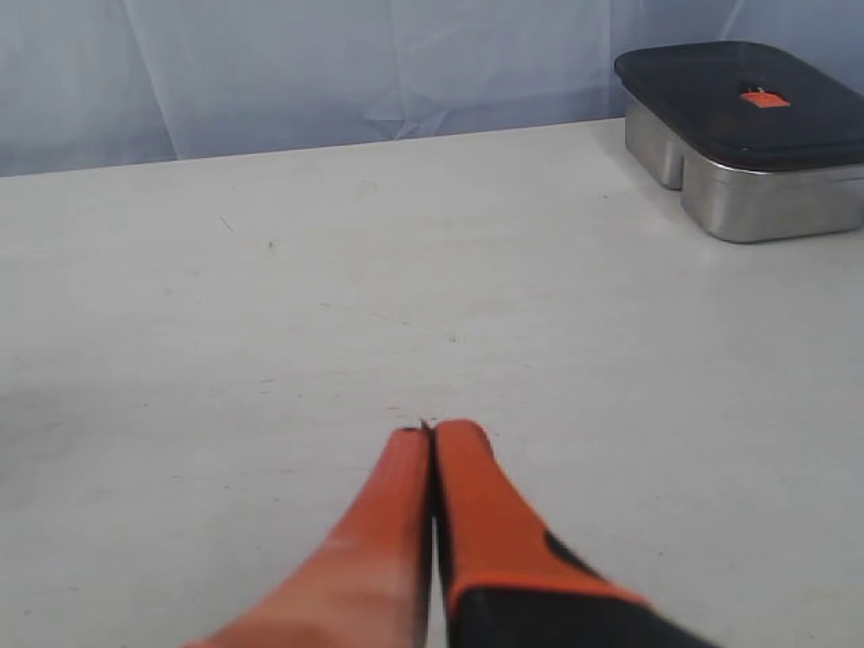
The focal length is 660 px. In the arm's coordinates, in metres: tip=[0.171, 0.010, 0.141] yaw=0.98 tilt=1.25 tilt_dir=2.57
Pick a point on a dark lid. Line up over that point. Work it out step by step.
Dark lid: at (741, 137)
Spot straight below the gripper: below the picture
Gap right in the picture ≈ 0.206 m
Gap up in the picture ≈ 0.344 m
Picture right, in the arm's axes = (cos(yaw), sin(yaw)) = (cos(0.98), sin(0.98)) = (0.557, 0.830)
Picture up, in the arm's axes = (-sin(yaw), cos(yaw)) = (-0.830, 0.557)
Move = gap right · picture right + gap up · picture up = 0.206 · (0.557, 0.830) + 0.344 · (-0.830, 0.557) = (-0.171, 0.363) m
Target = tip + move = (0.171, 0.010) + (-0.171, 0.363) = (0.000, 0.373) m
Length of the move = √((-0.171)² + 0.363²) = 0.401 m
Lined up before moving (within 0.02 m)? 0.401 ≥ 0.02, so no
